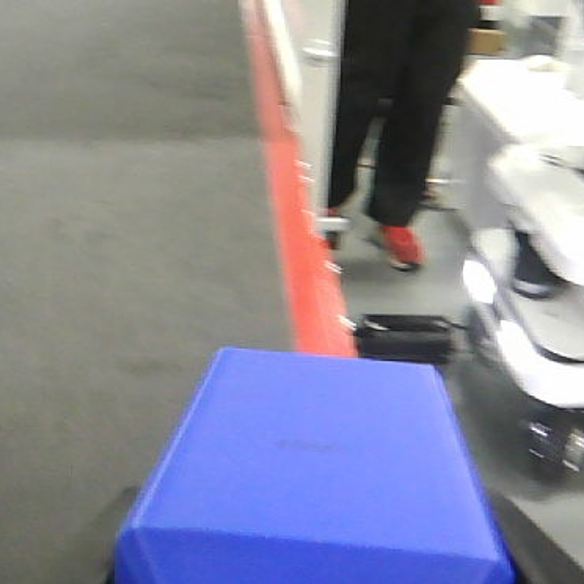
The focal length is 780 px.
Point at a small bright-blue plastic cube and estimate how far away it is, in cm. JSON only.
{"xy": [313, 561], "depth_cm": 8.6}
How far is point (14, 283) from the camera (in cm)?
57.4
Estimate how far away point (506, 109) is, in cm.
208.6
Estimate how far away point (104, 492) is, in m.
0.409
